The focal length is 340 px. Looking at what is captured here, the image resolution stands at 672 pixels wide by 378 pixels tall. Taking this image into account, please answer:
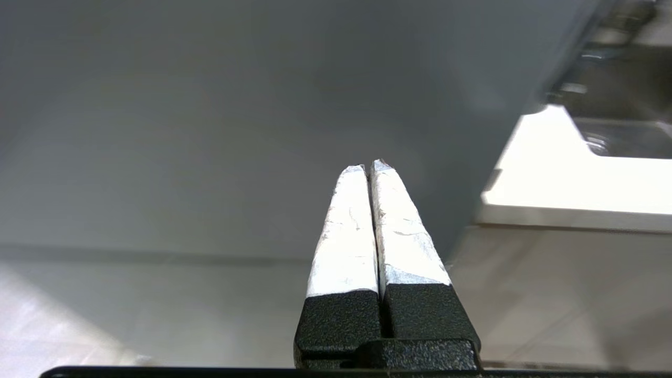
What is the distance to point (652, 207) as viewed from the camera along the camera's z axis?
1.394 ft

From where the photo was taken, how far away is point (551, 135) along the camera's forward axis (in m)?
0.494

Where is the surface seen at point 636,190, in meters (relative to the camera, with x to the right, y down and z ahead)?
(0.385, -0.003, 0.434)

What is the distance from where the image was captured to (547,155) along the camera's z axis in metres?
0.471

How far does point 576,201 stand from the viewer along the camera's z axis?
0.432 metres

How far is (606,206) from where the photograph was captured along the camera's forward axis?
0.429m

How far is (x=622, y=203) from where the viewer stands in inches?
16.80

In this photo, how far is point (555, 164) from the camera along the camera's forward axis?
460 mm

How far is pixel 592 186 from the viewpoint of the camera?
1.444ft

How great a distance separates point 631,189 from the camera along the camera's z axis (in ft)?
1.432
